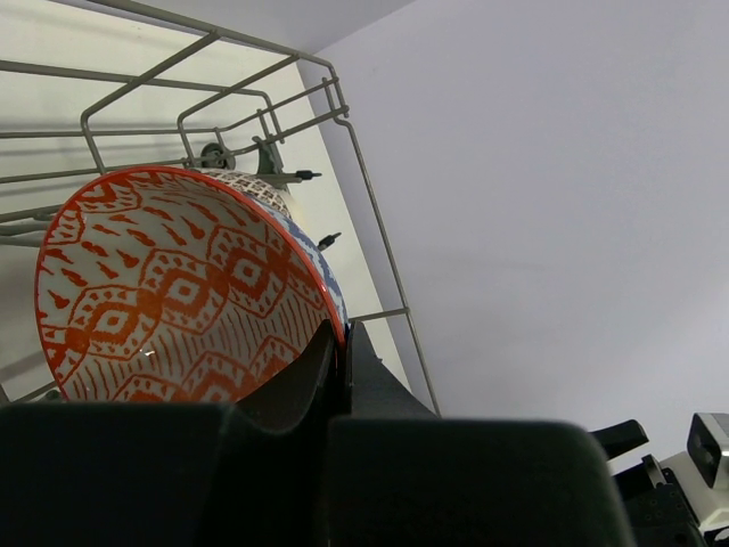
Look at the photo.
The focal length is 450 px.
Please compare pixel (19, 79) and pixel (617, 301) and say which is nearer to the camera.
Pixel (19, 79).
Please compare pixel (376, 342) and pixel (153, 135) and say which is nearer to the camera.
Pixel (153, 135).
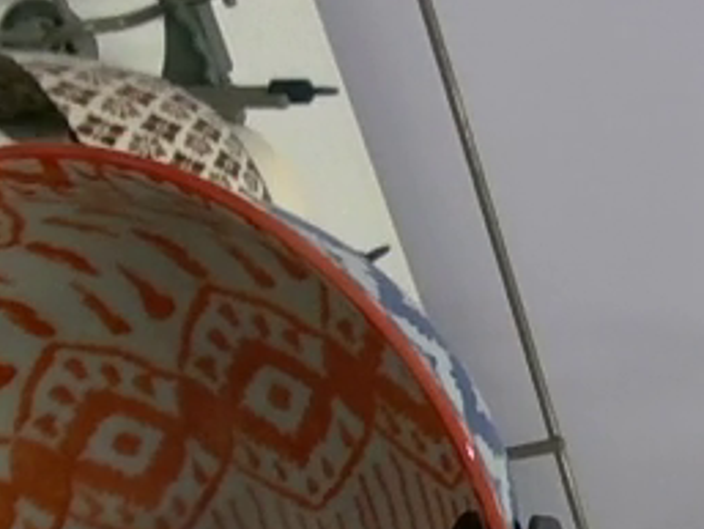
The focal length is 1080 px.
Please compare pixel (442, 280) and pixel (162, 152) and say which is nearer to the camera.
Pixel (162, 152).
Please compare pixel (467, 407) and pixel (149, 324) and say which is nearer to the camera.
Pixel (467, 407).
